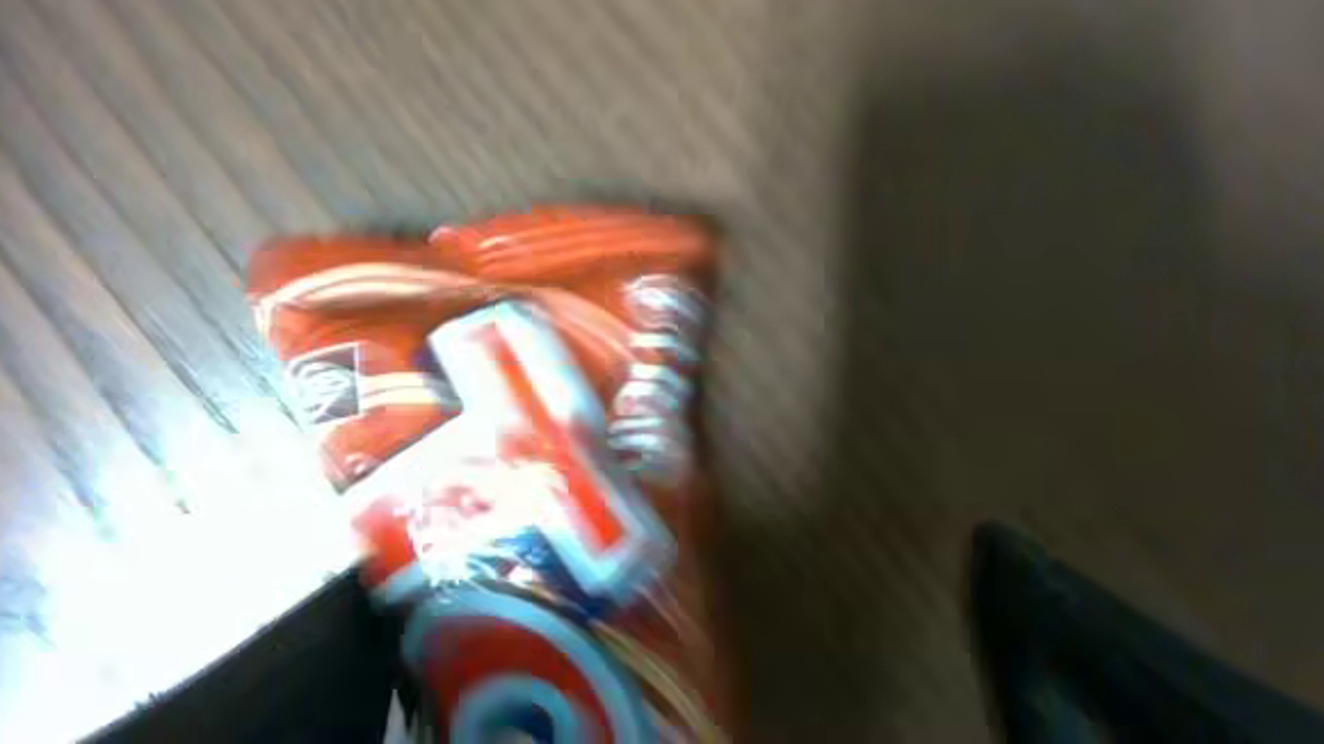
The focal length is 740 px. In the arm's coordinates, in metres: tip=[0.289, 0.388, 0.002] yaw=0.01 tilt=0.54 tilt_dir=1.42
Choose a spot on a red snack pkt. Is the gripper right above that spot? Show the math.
Red snack pkt: pixel (487, 345)
Where the gripper would land: (669, 602)
Offset right in the picture ≈ -0.022 m
Offset up in the picture ≈ 0.031 m
Picture right, in the arm's axes = (cos(yaw), sin(yaw)) = (cos(0.01), sin(0.01)) = (1.000, 0.010)
Picture up, in the arm's axes = (-sin(yaw), cos(yaw)) = (-0.010, 1.000)
Move = offset right × picture right + offset up × picture up = -0.022 × (1.000, 0.010) + 0.031 × (-0.010, 1.000) = (-0.022, 0.031) m
Target = tip + move = (0.289, 0.388) + (-0.022, 0.031) = (0.267, 0.419) m
Distance to move = √((-0.022)² + 0.031²) = 0.038 m
Lined up (within 0.02 m)? 0.038 ≥ 0.02, so no
